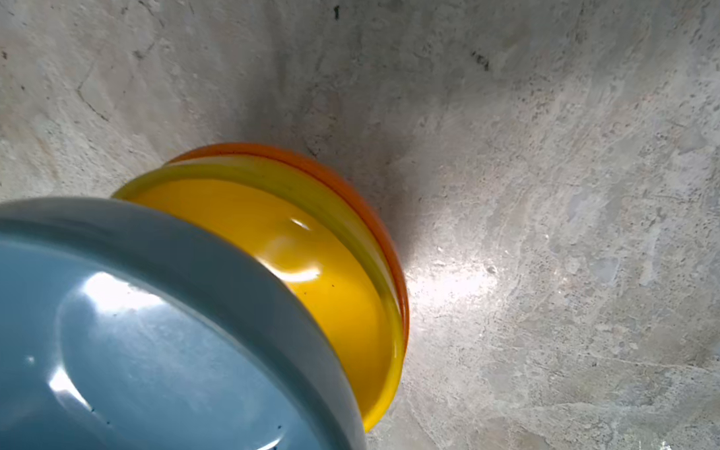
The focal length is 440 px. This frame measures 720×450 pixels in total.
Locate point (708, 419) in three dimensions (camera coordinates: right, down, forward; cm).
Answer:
(15.7, 8.2, 20.2)

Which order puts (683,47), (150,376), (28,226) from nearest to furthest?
(28,226)
(150,376)
(683,47)

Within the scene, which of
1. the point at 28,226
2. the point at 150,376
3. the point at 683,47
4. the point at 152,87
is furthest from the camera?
the point at 152,87

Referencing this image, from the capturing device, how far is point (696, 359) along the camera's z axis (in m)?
0.19

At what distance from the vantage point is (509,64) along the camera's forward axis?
0.564ft

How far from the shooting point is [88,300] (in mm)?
117

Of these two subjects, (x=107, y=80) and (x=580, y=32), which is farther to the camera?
(x=107, y=80)

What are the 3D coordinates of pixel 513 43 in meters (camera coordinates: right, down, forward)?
(0.058, -0.064, 0.169)

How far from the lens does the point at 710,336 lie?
19.0 centimetres

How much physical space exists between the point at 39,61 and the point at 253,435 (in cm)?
19.5

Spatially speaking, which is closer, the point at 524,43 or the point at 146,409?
the point at 146,409

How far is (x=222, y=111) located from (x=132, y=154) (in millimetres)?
53

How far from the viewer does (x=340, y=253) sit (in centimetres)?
13.6

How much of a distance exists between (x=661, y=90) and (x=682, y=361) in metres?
0.11

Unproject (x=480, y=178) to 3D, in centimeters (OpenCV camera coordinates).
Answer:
(5.0, -1.8, 18.7)

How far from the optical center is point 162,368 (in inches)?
4.79

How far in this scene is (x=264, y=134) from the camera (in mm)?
199

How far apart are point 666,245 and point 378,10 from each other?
0.14 metres

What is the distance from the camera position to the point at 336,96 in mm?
188

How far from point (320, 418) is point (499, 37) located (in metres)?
0.15

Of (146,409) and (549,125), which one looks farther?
(549,125)

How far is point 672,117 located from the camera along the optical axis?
0.549ft
